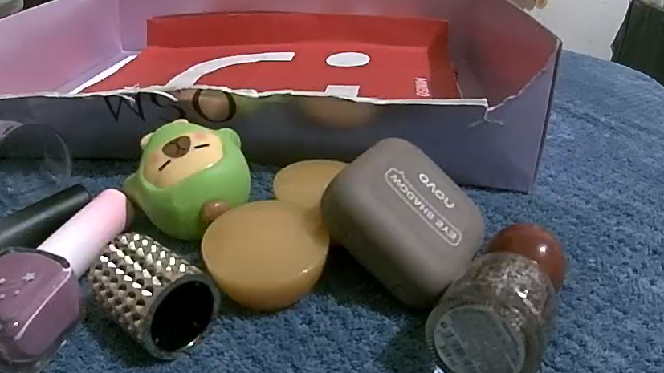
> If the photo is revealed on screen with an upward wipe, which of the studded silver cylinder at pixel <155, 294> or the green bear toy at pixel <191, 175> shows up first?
the studded silver cylinder
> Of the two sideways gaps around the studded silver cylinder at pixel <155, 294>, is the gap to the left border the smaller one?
yes
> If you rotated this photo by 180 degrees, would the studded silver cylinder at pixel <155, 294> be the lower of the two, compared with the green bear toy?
no
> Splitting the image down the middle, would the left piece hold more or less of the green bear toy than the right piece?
more
